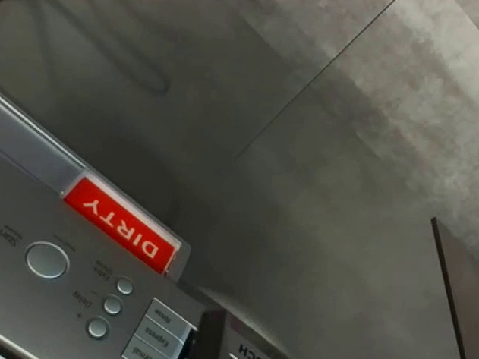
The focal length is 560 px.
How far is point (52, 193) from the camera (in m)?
0.327
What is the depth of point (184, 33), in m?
0.645
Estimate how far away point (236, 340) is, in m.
0.359
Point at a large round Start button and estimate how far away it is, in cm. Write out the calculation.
Position in the image: (47, 260)
Edge pixels: (26, 260), (67, 260)
Size in pixels = 67 − 26 = 41 px
True size ≈ 2.1 cm
Depth = focal length × true size ÷ size in pixels = 560 × 2.1 ÷ 41 = 28.7 cm
